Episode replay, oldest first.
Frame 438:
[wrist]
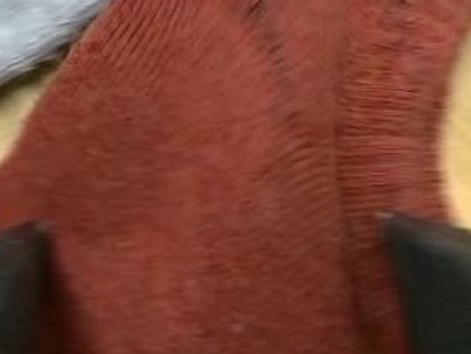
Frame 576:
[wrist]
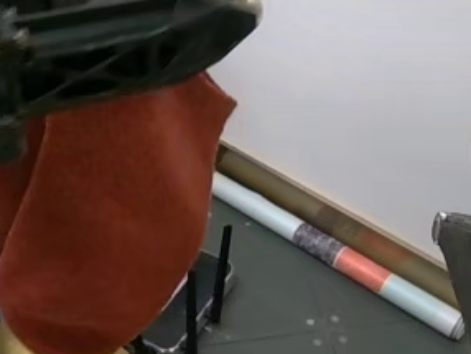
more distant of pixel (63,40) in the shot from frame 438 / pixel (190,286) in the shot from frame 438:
Pixel (63,40) in the shot from frame 438.
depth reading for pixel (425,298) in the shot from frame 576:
1.203 m.
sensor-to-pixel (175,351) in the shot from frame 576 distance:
1.051 m.
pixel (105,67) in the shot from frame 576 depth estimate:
0.160 m.
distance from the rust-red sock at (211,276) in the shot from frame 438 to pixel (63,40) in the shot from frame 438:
0.055 m.
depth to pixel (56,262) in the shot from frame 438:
0.100 m.
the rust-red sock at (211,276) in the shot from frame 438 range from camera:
0.102 m.
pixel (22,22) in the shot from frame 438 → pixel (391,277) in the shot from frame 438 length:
0.081 m.
